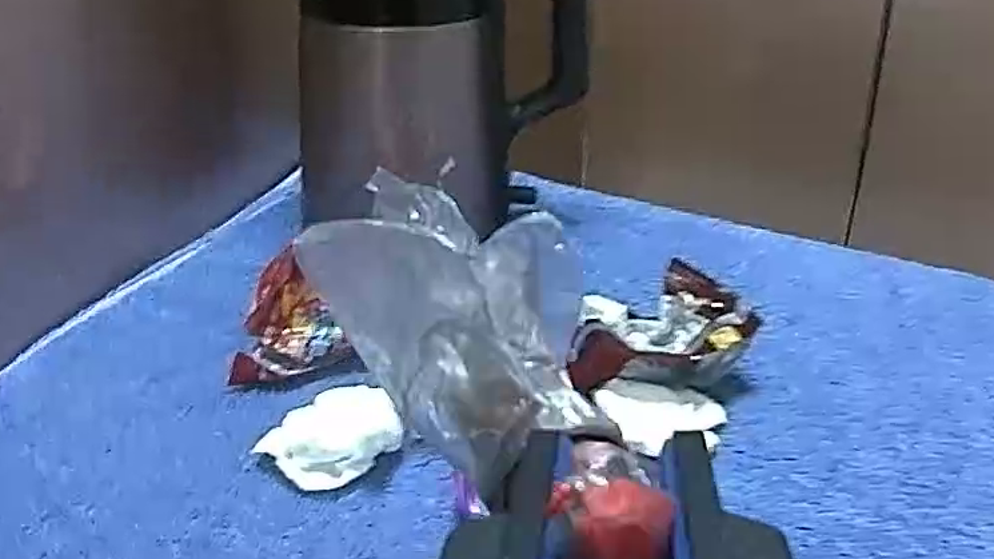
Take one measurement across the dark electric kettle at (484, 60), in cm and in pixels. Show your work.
Real span ≈ 19.3 cm
Edges: (299, 60), (587, 60)
Span in pixels = 587 - 299 = 288 px
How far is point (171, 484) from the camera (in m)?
0.343
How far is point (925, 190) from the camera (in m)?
1.179
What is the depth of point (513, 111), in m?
0.557
